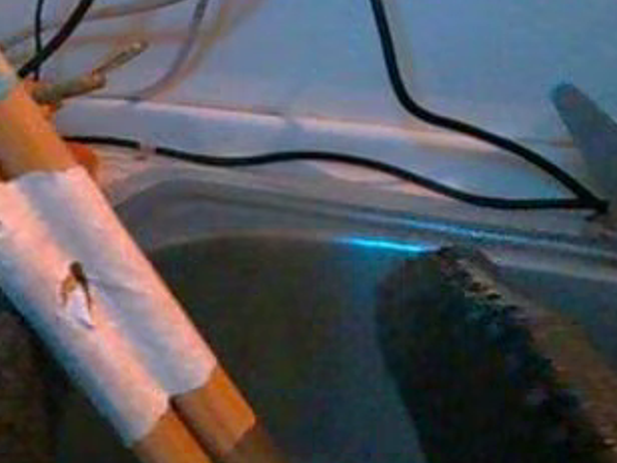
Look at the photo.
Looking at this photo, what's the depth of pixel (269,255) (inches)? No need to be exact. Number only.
17
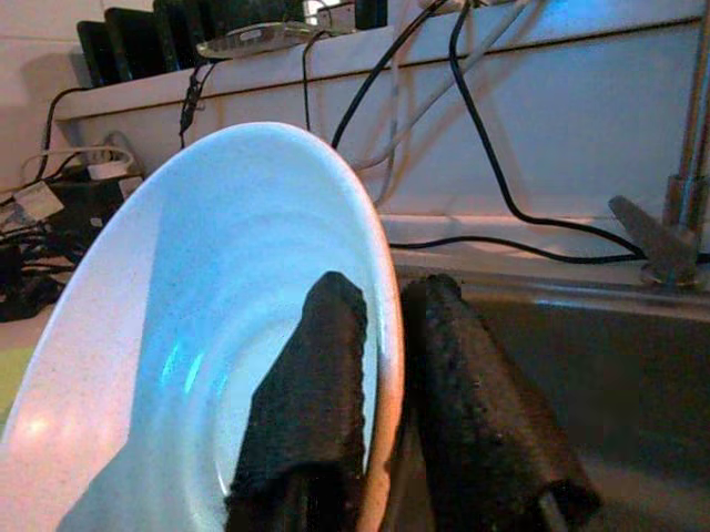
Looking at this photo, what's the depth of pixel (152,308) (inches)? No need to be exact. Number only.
7
